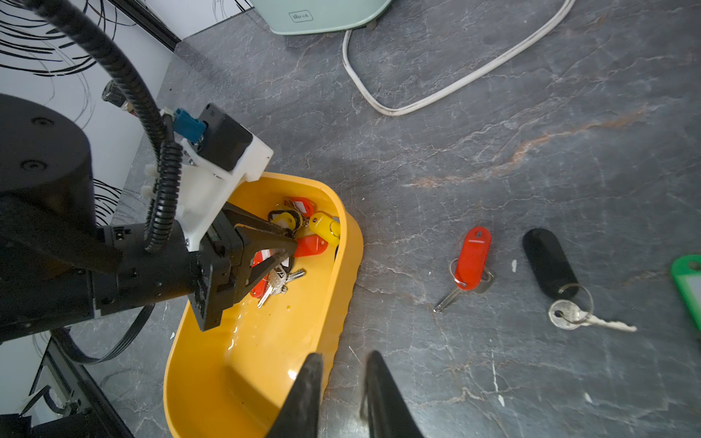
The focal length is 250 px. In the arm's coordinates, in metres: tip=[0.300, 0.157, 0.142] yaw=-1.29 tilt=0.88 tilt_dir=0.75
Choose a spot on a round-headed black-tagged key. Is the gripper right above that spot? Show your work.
Round-headed black-tagged key: at (544, 251)
Spot straight below the gripper: (420, 325)
Offset right in the image ≈ 0.093 m
Offset up in the image ≈ 0.051 m
Image right, in the arm's axes = (cos(yaw), sin(yaw)) = (cos(-1.29), sin(-1.29)) = (0.277, -0.961)
Image up, in the arm's axes = (-sin(yaw), cos(yaw)) = (0.961, 0.277)
Move = offset right · image right + offset up · image up = 0.093 · (0.277, -0.961) + 0.051 · (0.961, 0.277) = (0.075, -0.075) m
New position = tip + move = (0.300, 0.157) + (0.075, -0.075) = (0.375, 0.082) m
Length of the move = √(0.075² + (-0.075)²) = 0.106 m
Lined up (within 0.02 m)? 0.106 ≥ 0.02, so no
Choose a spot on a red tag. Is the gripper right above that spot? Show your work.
Red tag: at (478, 241)
Spot straight below the gripper: (420, 325)
Offset right in the image ≈ 0.051 m
Offset up in the image ≈ 0.061 m
Image right, in the arm's axes = (cos(yaw), sin(yaw)) = (cos(-1.29), sin(-1.29)) = (0.277, -0.961)
Image up, in the arm's axes = (-sin(yaw), cos(yaw)) = (0.961, 0.277)
Move = offset right · image right + offset up · image up = 0.051 · (0.277, -0.961) + 0.061 · (0.961, 0.277) = (0.073, -0.032) m
New position = tip + move = (0.300, 0.157) + (0.073, -0.032) = (0.373, 0.125) m
Length of the move = √(0.073² + (-0.032)²) = 0.080 m
Lined up (within 0.02 m)? 0.080 ≥ 0.02, so no
